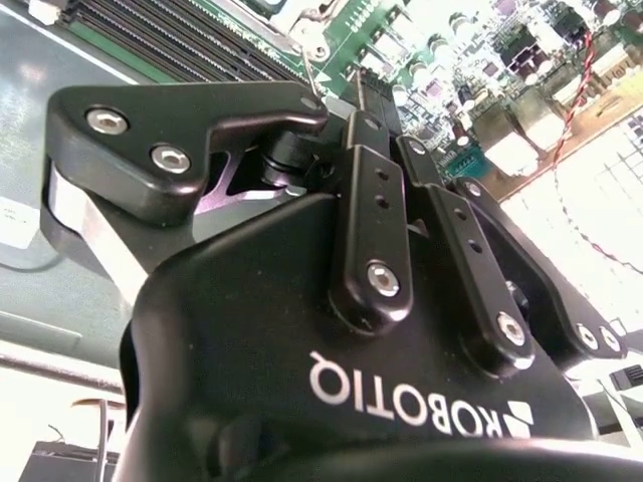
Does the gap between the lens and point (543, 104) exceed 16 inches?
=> no
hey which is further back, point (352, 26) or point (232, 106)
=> point (352, 26)
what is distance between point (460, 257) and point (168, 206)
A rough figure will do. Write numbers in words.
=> three inches
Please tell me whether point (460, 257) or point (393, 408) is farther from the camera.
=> point (460, 257)
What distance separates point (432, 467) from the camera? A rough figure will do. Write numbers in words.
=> two inches
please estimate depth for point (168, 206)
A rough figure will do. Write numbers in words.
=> three inches
